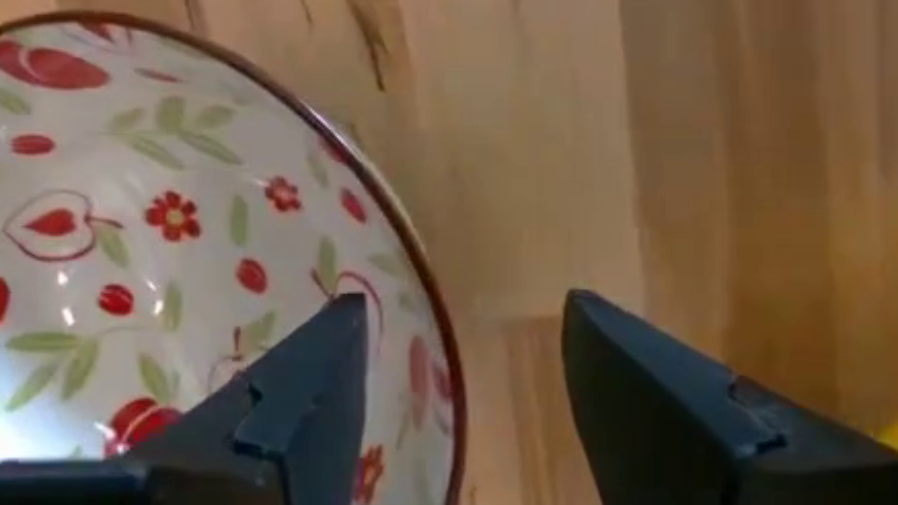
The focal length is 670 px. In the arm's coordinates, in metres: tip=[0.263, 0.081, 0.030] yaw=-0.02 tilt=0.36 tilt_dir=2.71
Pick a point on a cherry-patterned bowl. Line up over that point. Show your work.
Cherry-patterned bowl: pixel (124, 212)
Going straight down, the gripper lands at: (516, 250)
Gap right in the picture: about -0.097 m
Gap up in the picture: about 0.002 m
Picture right, in the arm's axes = (cos(yaw), sin(yaw)) = (cos(-0.02), sin(-0.02)) = (1.000, -0.020)
Picture up, in the arm's axes = (-sin(yaw), cos(yaw)) = (0.020, 1.000)
Move = gap right * picture right + gap up * picture up = -0.097 * (1.000, -0.020) + 0.002 * (0.020, 1.000) = (-0.097, 0.004) m
Goal = tip + move = (0.263, 0.081) + (-0.097, 0.004) = (0.166, 0.085) m
Distance to move = sqrt((-0.097)^2 + 0.004^2) = 0.097 m
Lined up to begin with (within 0.02 m)? 0.097 >= 0.02, so no
